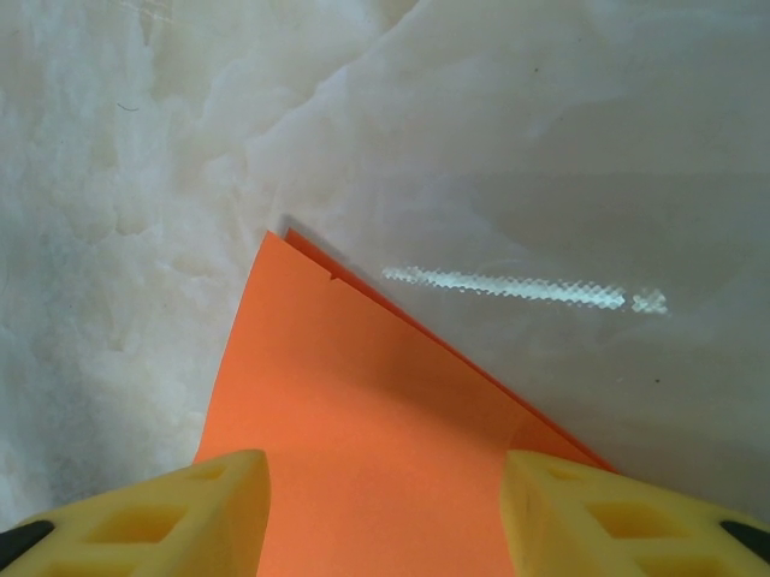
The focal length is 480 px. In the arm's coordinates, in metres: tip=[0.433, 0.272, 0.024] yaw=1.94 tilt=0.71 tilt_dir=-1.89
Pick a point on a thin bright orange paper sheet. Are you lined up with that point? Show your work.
Thin bright orange paper sheet: at (386, 435)
Spot straight below the gripper: (421, 451)
Offset right in the picture ~ -0.009 m
Offset up in the picture ~ 0.002 m
Picture right, in the arm's axes = (cos(yaw), sin(yaw)) = (cos(1.94), sin(1.94)) = (-0.361, 0.933)
Picture up, in the arm's axes = (-sin(yaw), cos(yaw)) = (-0.933, -0.361)
Move = offset right * picture right + offset up * picture up = -0.009 * (-0.361, 0.933) + 0.002 * (-0.933, -0.361) = (0.001, -0.009) m
Goal = tip + move = (0.433, 0.272) + (0.001, -0.009) = (0.434, 0.263) m
Distance to move = sqrt(0.001**2 + (-0.009)**2) = 0.009 m
Lined up (within 0.02 m)? 0.009 < 0.02, so yes
